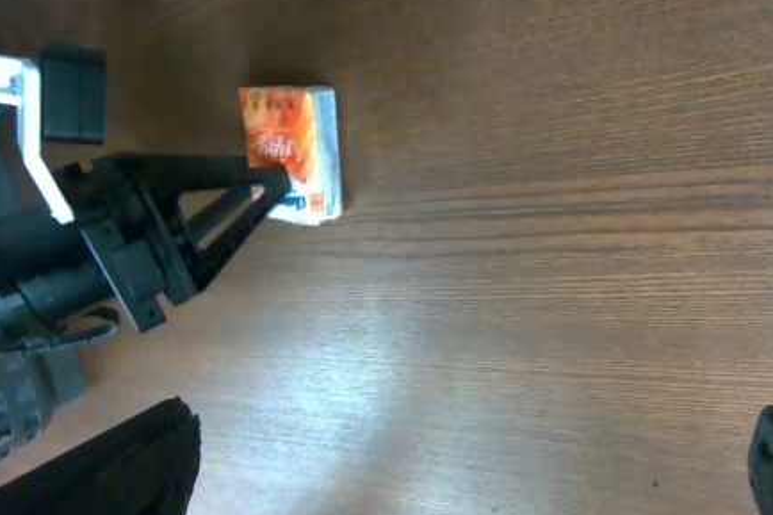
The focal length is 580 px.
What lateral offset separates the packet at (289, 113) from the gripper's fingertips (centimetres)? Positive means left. 10.3
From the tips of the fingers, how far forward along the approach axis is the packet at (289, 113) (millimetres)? 244
